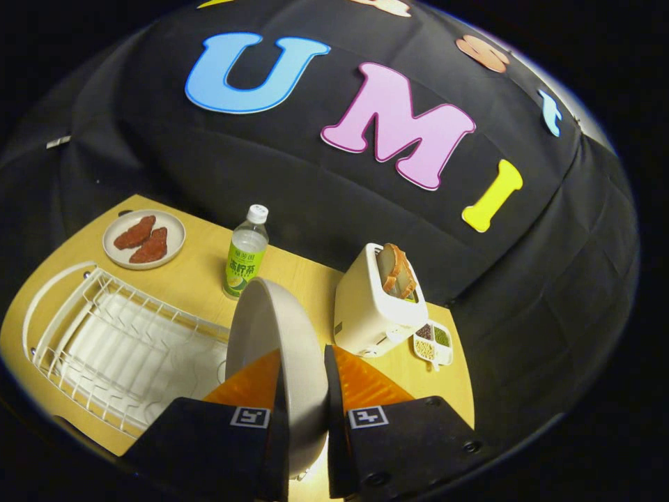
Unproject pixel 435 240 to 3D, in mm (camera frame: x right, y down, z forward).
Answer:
(317, -41, 668)

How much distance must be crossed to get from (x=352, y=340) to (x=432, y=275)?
0.531 metres

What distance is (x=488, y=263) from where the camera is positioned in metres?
0.773

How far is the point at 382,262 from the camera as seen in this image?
0.400 m

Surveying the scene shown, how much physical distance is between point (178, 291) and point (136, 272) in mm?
101

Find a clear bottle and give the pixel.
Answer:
(244, 254)

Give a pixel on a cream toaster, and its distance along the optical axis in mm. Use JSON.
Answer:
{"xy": [375, 307], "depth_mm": 324}

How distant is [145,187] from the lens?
0.460 m

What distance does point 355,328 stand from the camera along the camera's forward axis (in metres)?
0.350

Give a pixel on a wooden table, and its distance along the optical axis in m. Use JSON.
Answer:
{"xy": [187, 278], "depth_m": 0.357}

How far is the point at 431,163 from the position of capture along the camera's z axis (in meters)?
0.509

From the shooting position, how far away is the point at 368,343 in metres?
0.354

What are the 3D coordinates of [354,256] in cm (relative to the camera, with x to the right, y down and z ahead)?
(6.0, 2.0, 68.0)

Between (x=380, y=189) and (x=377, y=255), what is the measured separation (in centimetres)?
22.4

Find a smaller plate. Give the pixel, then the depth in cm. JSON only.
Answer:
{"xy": [145, 238], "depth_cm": 35.0}

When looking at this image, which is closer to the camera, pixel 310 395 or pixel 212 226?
pixel 310 395

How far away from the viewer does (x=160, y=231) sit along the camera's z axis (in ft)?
1.252

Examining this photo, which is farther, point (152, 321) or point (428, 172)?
point (428, 172)

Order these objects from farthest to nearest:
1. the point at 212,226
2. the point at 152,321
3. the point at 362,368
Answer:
the point at 212,226 → the point at 152,321 → the point at 362,368

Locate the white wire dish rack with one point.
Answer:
[125, 349]

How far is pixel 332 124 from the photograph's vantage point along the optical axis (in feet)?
1.423

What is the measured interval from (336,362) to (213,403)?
7.4cm
